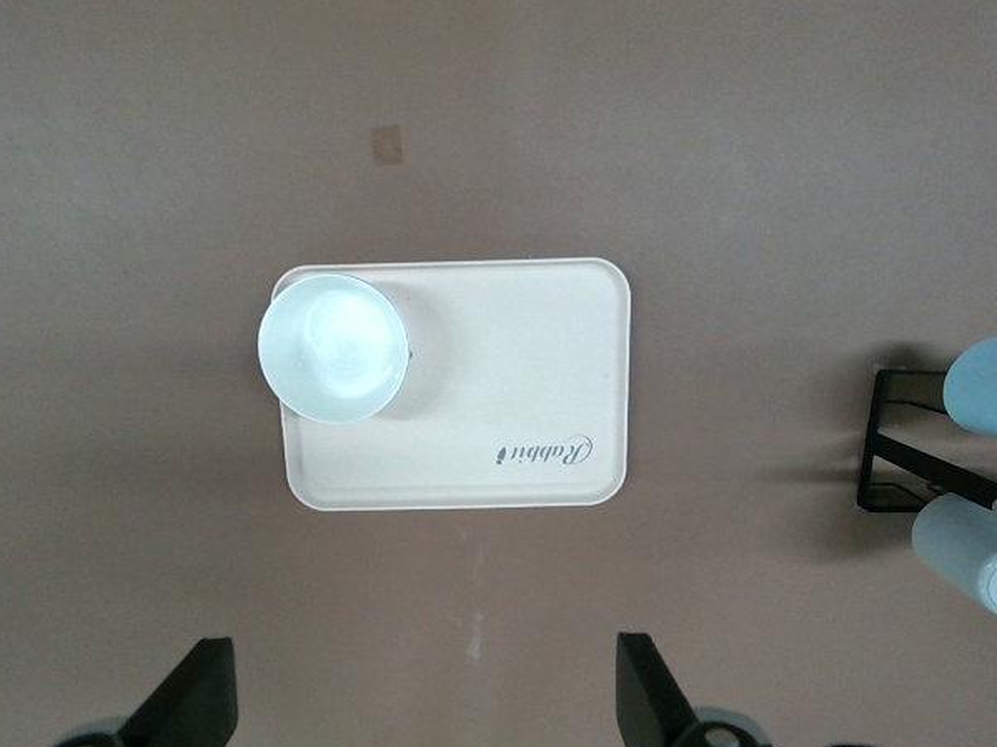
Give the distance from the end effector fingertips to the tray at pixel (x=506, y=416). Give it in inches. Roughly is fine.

16

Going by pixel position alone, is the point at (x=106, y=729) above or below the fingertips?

below

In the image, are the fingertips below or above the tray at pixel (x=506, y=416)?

below

